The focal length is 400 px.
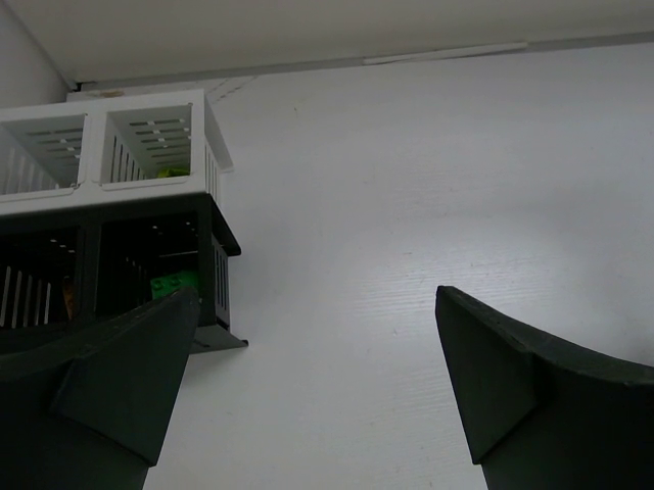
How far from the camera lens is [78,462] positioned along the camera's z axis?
8.1 cm

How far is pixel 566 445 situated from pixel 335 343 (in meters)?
0.347

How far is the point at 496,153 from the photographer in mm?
492

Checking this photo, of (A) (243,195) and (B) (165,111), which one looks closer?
(B) (165,111)

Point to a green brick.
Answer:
(172, 287)

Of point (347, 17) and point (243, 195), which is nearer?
point (243, 195)

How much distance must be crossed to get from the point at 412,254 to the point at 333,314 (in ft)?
0.361

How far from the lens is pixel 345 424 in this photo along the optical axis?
0.381 m

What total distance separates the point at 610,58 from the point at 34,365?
71.3 centimetres

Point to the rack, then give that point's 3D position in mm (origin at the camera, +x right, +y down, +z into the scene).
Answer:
(153,193), at (-141, -46, 319)

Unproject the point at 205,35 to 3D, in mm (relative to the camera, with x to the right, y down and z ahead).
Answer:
(-157, -273, 502)

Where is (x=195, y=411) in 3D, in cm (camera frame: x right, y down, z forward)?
(-12.9, 15.5, 38.3)

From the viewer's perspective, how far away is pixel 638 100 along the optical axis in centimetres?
52.4

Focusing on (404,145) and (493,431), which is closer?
(493,431)

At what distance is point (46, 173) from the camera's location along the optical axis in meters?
0.401

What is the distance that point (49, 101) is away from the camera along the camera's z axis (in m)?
0.498

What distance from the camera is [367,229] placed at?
45.3 centimetres

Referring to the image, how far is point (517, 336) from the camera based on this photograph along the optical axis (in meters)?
0.093

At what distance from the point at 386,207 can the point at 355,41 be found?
25.1 cm
